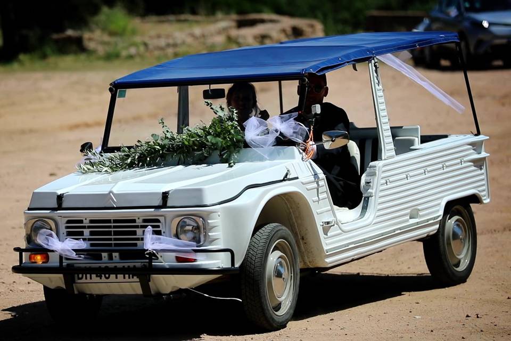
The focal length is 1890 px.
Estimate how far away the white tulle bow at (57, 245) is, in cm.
1153.1
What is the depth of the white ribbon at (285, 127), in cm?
1304.7
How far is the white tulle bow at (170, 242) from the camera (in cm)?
1116.4
